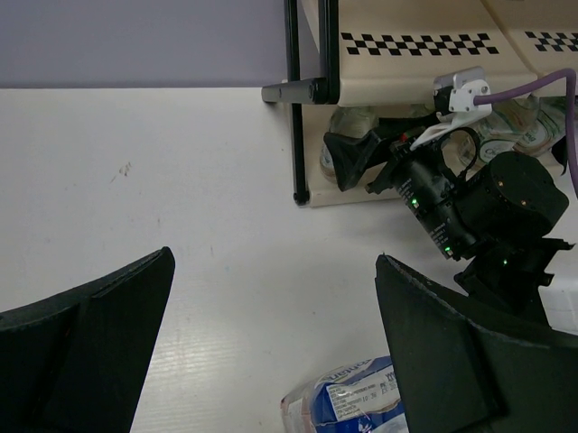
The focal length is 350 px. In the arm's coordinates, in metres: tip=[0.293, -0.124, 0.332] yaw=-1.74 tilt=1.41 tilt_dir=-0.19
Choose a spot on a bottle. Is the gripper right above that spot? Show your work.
Bottle: at (354, 122)
Going straight down, the gripper lands at: (244, 366)
Error right in the picture ≈ 0.110 m
Error up in the picture ≈ 0.265 m
Picture right, in the arm's axes = (cos(yaw), sin(yaw)) = (cos(-1.74), sin(-1.74)) = (-0.168, -0.986)
Picture up, in the arm's axes = (-sin(yaw), cos(yaw)) = (0.986, -0.168)
Move = error right × picture right + error up × picture up = 0.110 × (-0.168, -0.986) + 0.265 × (0.986, -0.168) = (0.243, -0.153) m
Target = tip + move = (0.293, -0.124) + (0.243, -0.153) = (0.536, -0.277) m
Distance to move = √(0.243² + (-0.153)²) = 0.287 m
Lined up (within 0.02 m)? 0.287 ≥ 0.02, so no
